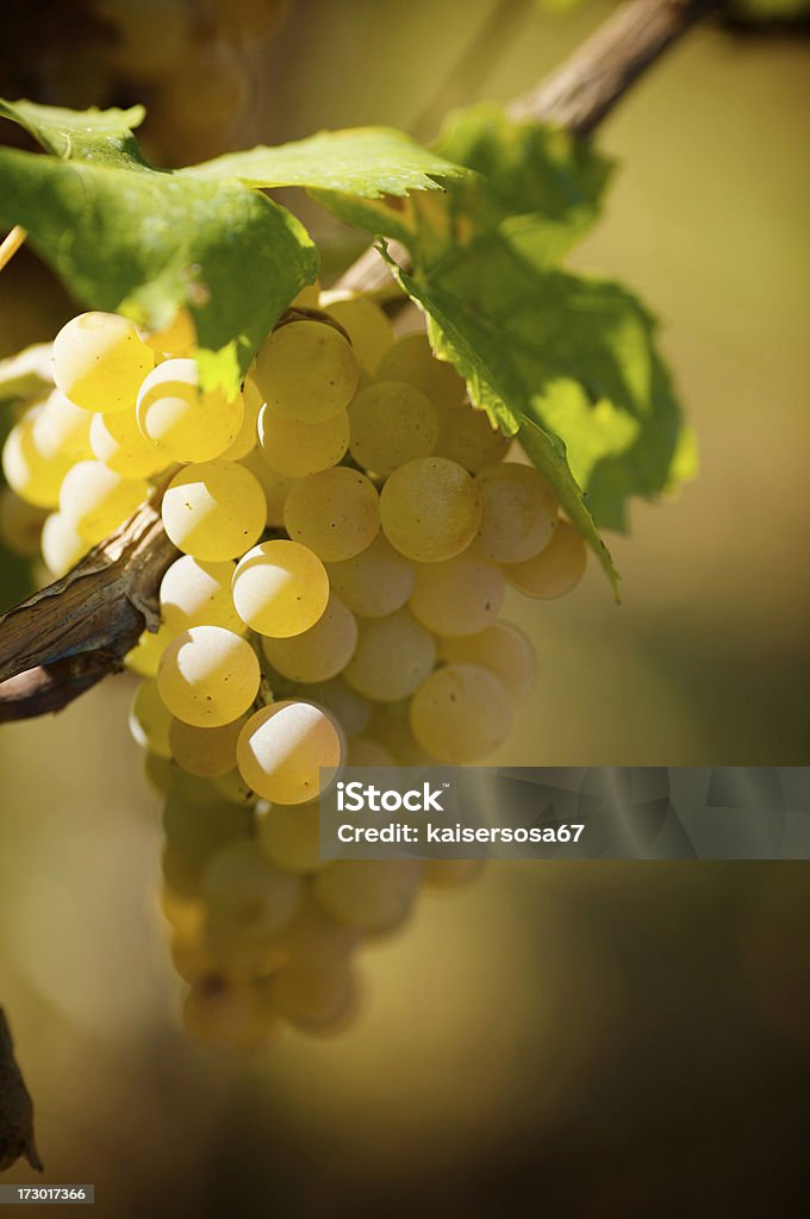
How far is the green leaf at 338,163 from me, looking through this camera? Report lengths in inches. 8.6 in
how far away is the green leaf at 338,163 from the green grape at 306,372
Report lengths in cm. 4.3 cm
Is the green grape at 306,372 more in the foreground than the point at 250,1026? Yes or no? yes
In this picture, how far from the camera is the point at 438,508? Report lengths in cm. 20.9 cm
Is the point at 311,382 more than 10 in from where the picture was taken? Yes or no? no
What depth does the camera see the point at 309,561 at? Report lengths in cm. 20.8 cm
